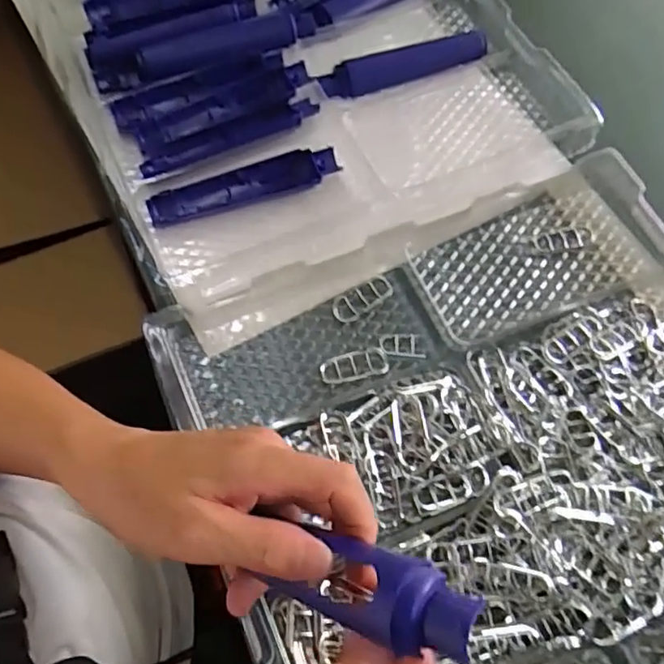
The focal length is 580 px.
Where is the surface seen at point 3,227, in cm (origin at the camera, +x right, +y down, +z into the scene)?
(-45.6, -14.4, 79.8)

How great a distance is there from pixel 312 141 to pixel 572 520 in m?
0.375

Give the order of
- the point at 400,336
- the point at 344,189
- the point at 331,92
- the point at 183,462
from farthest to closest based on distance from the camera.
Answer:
the point at 331,92, the point at 344,189, the point at 400,336, the point at 183,462

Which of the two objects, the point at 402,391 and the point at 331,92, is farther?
the point at 331,92

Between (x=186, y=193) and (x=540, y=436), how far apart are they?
1.132 ft

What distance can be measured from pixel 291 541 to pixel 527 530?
187mm

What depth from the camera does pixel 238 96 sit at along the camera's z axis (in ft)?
1.806

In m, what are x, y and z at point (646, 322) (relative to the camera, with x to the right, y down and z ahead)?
(0.249, -0.006, 0.477)

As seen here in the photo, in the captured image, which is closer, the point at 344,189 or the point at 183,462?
the point at 183,462

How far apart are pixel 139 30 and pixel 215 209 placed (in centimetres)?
21.2

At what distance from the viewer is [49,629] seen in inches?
13.39

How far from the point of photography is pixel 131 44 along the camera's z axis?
56.4cm

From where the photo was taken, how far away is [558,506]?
0.374 metres

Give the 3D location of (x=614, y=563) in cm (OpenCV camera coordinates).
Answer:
(18.1, 14.9, 37.3)

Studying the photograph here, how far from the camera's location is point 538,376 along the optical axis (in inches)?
17.72

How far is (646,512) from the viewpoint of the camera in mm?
389

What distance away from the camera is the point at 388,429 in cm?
41.9

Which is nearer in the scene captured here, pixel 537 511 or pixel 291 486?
pixel 291 486

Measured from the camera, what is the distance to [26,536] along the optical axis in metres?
0.368

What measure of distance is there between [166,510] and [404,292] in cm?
29.1

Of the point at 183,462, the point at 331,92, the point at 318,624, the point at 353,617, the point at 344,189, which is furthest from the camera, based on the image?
the point at 331,92

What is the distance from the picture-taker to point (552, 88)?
0.587 m

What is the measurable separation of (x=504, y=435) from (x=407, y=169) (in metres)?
0.252
